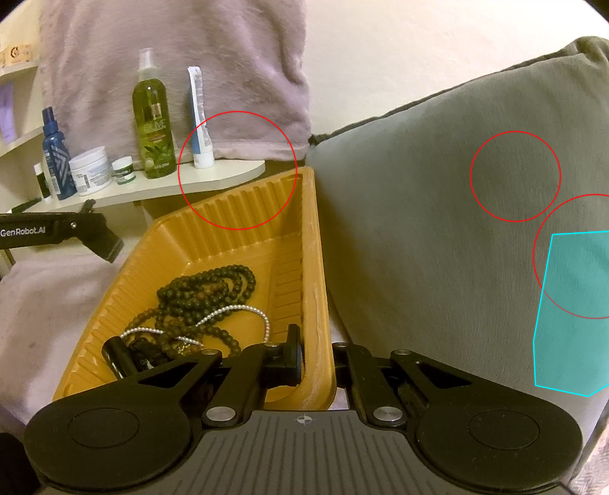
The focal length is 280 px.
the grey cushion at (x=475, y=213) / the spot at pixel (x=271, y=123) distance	298 millimetres
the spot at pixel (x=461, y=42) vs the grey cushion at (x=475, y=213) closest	the grey cushion at (x=475, y=213)
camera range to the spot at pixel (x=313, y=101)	377 millimetres
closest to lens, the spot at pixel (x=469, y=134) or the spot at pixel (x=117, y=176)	the spot at pixel (x=469, y=134)
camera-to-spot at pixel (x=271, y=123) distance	347 millimetres
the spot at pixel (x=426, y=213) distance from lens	166 millimetres
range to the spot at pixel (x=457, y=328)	149 millimetres
